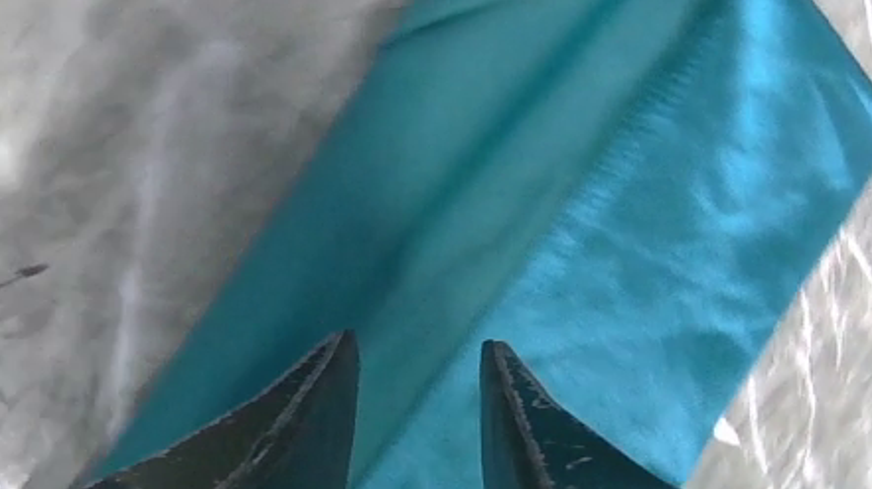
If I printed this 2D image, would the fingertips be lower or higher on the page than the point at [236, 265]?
lower

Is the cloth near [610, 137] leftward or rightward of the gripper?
right

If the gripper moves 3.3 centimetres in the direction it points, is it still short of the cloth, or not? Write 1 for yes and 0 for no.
1

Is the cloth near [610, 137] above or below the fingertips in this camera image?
above

